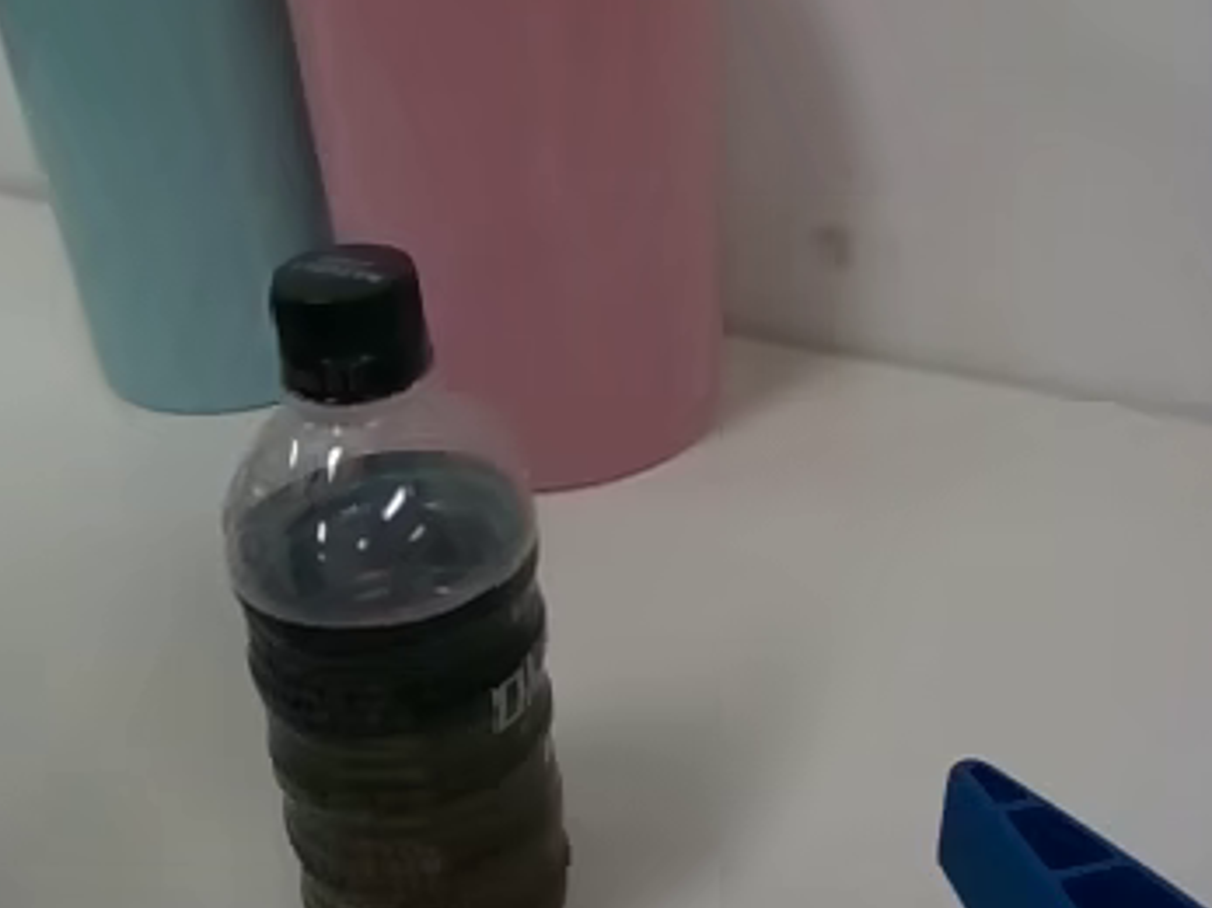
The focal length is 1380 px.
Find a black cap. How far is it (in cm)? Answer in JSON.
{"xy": [354, 323], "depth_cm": 26.6}
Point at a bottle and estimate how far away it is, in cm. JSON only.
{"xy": [385, 564], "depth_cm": 27.8}
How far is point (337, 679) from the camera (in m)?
0.28
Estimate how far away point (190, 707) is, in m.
0.45
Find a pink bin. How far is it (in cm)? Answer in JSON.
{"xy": [529, 75], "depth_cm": 45.4}
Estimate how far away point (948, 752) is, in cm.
39.3
